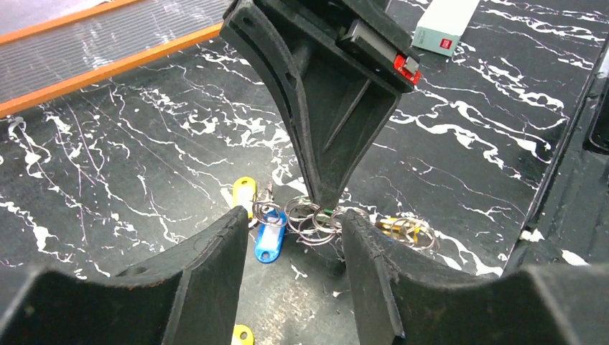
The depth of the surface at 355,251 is 4.3 inches.
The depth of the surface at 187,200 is 11.9 inches.
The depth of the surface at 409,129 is 13.3 inches.
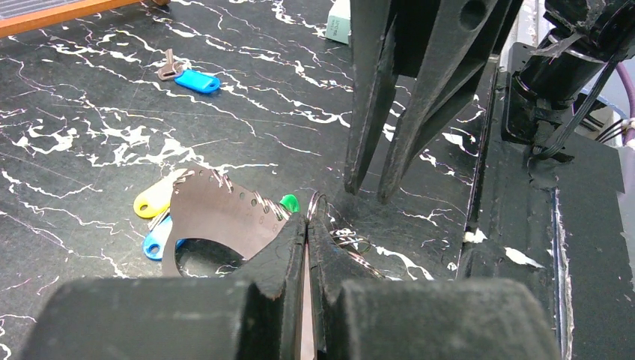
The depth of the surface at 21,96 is 11.0 inches.
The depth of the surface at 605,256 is 9.9 inches.
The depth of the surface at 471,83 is 6.4 inches.
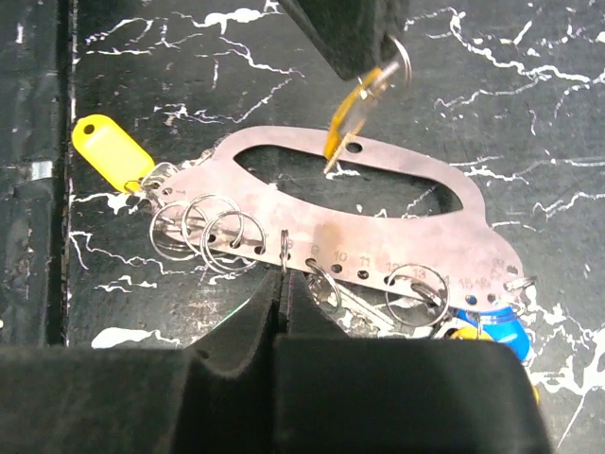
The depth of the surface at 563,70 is 8.4 inches.
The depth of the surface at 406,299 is 7.2 inches.
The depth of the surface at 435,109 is 8.2 inches.
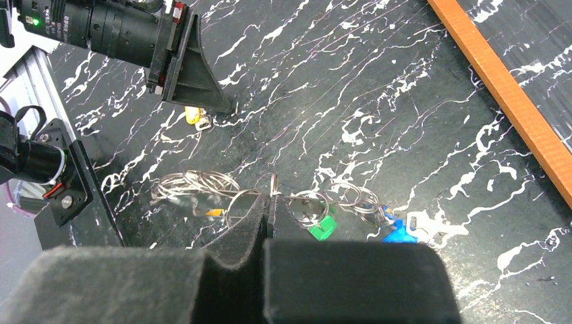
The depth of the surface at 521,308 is 9.4 inches.
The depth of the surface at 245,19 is 17.0 inches.
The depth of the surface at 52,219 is 18.0 inches.
